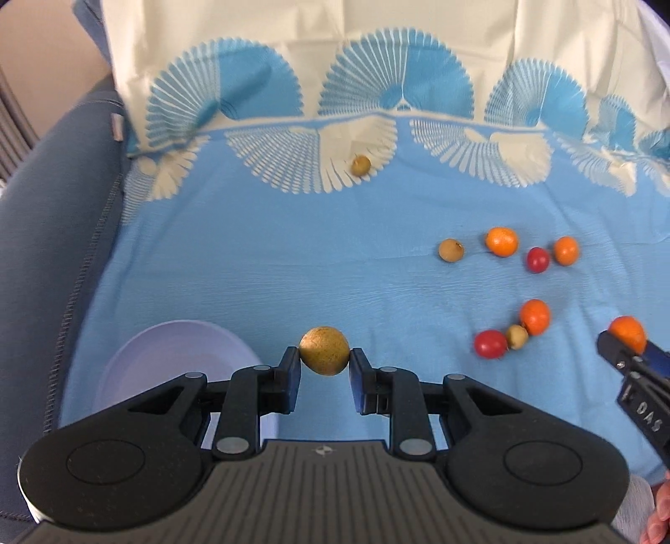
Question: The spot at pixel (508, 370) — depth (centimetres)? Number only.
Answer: 25.7

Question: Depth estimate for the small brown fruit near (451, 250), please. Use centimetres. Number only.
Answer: 31.4

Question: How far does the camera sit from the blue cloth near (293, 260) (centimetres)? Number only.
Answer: 33.7

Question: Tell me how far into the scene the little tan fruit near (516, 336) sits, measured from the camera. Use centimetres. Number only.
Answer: 25.7

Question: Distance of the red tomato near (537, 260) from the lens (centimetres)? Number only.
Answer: 30.0

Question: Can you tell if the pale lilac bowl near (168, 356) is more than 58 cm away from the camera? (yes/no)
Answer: No.

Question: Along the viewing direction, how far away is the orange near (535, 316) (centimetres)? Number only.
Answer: 25.7

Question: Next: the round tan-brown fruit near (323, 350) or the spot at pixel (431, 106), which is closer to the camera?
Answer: round tan-brown fruit near (323, 350)

